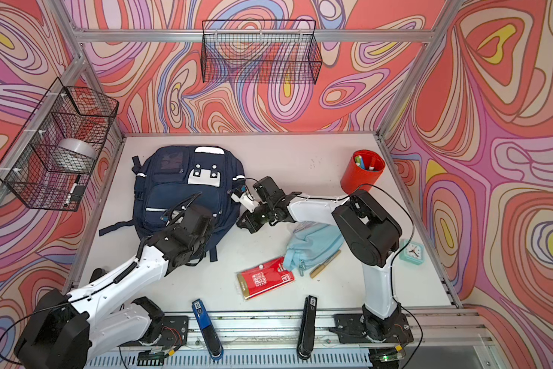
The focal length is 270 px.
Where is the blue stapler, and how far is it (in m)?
(198, 306), 0.752 m
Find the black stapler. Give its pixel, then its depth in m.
(308, 318), 0.744 m
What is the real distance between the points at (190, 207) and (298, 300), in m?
0.443
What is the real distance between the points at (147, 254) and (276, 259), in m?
0.452
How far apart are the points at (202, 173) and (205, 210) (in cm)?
30.3
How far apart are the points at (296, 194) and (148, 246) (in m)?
0.401
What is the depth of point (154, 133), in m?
1.271
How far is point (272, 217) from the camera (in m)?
0.831
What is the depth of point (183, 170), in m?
0.981
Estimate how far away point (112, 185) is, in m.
1.069
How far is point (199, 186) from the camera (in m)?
0.952
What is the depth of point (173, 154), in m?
1.054
